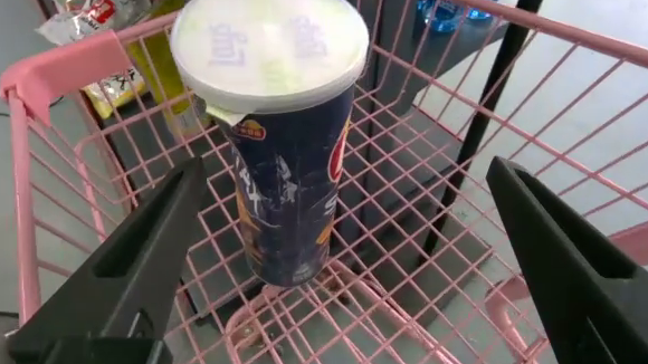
(1) Identify whichever of pixel (66, 106) and pixel (106, 295) lies farther from the camera.
Solution: Pixel (66, 106)
(2) whether pixel (283, 259) is farther from the viewer than pixel (478, 30)
Solution: No
(3) Let me know whether pixel (76, 57) is farther from the camera than 21 inches.
Solution: No
(4) Estimate the distance between the camera and pixel (87, 307). Roughly is fine.
Solution: Roughly 3 inches
(5) At what distance from the camera does pixel (293, 163) appear? Roughly is fine.
Solution: Roughly 6 inches
(6) Pixel (106, 295) is how far from pixel (478, 30)? Roughly is fine.
Solution: Roughly 31 inches
(7) How far from pixel (283, 259) is pixel (76, 57)? Roughly is fine.
Solution: Roughly 8 inches
